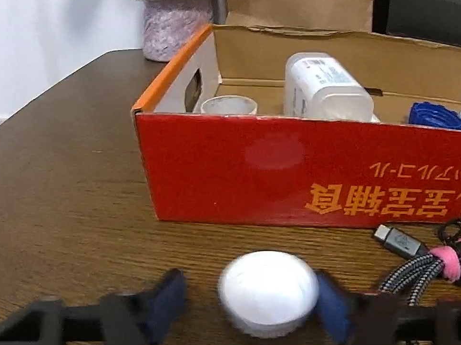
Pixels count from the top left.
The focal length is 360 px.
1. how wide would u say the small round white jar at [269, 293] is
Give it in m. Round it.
Approximately 0.04 metres.
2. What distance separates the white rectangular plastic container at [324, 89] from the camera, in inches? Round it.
Approximately 8 inches.
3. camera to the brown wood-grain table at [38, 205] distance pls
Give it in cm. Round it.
Approximately 22 centimetres.
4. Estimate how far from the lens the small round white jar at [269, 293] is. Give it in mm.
Approximately 133 millimetres.
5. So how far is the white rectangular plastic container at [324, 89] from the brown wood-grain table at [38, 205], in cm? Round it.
Approximately 21 centimetres.
